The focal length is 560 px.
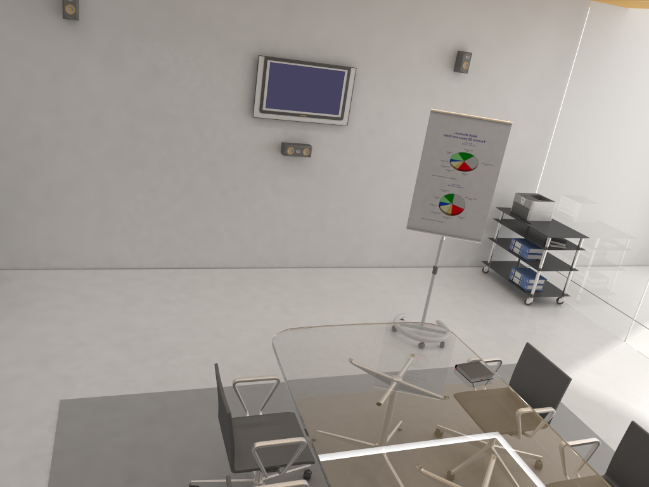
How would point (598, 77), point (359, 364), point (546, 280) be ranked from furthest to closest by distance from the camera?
point (546, 280), point (598, 77), point (359, 364)

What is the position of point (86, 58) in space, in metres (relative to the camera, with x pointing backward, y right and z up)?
(-4.93, -2.09, 1.62)

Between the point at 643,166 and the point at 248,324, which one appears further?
the point at 643,166

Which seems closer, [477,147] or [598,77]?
[477,147]

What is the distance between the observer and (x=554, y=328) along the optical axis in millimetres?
5921

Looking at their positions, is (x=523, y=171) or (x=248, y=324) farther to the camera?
(x=523, y=171)

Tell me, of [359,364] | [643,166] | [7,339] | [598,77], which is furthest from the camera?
[598,77]

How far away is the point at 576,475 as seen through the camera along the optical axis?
2760 mm

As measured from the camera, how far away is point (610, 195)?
19.8 feet

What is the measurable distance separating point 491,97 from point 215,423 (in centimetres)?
467

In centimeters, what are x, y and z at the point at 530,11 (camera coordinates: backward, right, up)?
(-612, 225, 253)

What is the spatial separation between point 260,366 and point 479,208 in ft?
7.45

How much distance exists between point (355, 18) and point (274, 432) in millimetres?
4095

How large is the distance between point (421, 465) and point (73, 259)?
4.22m

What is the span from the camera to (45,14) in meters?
4.70

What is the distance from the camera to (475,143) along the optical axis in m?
4.65

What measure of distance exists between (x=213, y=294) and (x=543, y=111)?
173 inches

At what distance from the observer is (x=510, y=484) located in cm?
264

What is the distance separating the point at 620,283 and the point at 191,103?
475cm

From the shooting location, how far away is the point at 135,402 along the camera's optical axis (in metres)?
3.88

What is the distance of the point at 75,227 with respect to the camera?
5453 millimetres

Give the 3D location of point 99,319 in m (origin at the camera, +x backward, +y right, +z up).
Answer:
(-4.81, -1.92, -0.65)

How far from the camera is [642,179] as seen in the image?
18.6ft
